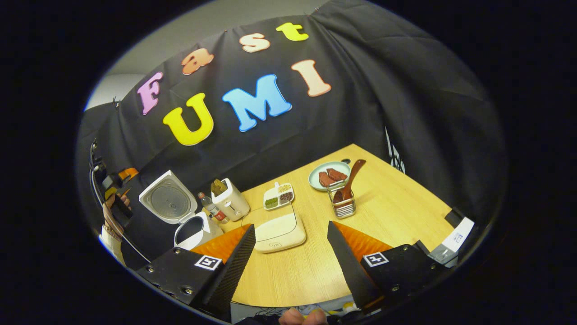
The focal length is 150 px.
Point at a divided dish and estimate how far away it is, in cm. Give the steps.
Position in the image: (279, 197)
Edge pixels: (263, 199), (293, 189)
Size in pixels = √((293 - 263)² + (199 - 189)²) = 32 px
Real size ≈ 16.1 cm
Distance from the camera = focal length × real size / size in pixels = 150 × 16.1 / 32 = 75.5 cm
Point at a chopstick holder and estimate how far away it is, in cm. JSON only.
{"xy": [343, 203], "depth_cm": 40.7}
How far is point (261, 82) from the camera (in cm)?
72.4
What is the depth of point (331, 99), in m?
0.817
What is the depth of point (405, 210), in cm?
33.3
